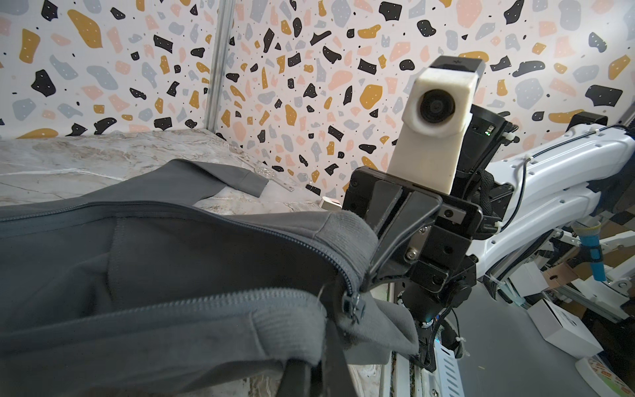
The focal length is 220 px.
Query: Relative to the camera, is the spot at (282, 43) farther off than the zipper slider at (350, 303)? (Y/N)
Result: Y
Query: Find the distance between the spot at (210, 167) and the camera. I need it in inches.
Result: Somewhere near 20.9 inches.
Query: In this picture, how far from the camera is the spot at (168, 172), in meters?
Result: About 0.483 meters.
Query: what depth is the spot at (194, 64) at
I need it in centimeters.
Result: 67.0 centimeters from the camera.
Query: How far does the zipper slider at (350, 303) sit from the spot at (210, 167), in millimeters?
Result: Around 518 millimeters, point to point.
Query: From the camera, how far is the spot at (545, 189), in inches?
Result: The spot at (545, 189) sits about 11.6 inches away.
